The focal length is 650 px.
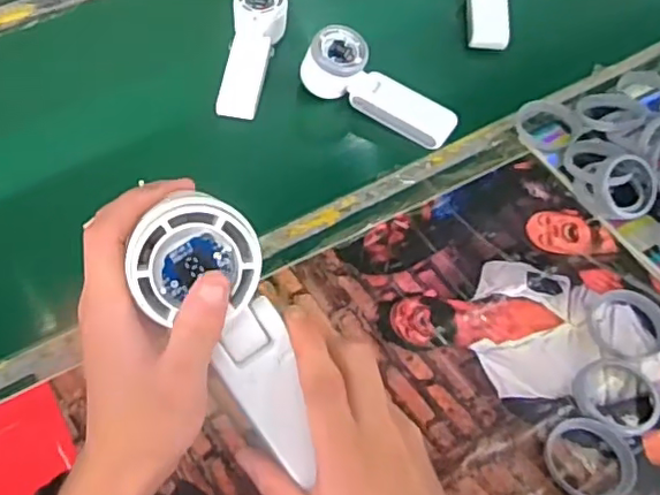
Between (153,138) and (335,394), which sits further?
(153,138)

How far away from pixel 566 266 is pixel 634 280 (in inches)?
2.32

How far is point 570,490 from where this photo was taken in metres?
0.51

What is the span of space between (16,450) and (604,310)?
0.49 metres

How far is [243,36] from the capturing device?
27.44 inches

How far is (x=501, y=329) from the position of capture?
57.4 cm

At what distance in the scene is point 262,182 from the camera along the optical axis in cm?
72.1

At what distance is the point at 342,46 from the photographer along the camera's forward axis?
2.215ft

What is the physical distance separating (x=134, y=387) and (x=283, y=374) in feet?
0.24

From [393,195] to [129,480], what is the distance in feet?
1.35

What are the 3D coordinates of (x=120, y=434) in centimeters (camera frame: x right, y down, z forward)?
(-9.2, 8.2, 27.4)

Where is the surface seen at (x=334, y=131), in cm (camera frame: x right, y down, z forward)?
(0.1, -12.5, 71.2)

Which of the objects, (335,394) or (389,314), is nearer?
(335,394)

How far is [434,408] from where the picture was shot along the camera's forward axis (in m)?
0.53

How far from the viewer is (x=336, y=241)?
0.59 meters

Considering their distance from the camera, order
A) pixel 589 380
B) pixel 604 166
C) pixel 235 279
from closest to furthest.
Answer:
1. pixel 235 279
2. pixel 589 380
3. pixel 604 166

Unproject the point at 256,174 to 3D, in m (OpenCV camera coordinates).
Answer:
(-0.085, -0.081, 0.721)

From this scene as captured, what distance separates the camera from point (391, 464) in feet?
0.99

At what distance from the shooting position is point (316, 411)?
11.65 inches

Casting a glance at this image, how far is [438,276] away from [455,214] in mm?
67

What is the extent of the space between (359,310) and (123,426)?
0.31 metres

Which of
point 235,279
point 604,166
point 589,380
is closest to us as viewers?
point 235,279
